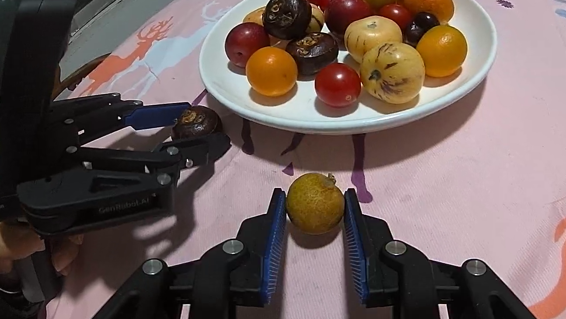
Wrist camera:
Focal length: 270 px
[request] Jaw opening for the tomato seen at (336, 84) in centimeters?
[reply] roughly 3 cm
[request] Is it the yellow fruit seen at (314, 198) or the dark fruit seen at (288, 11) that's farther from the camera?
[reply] the dark fruit
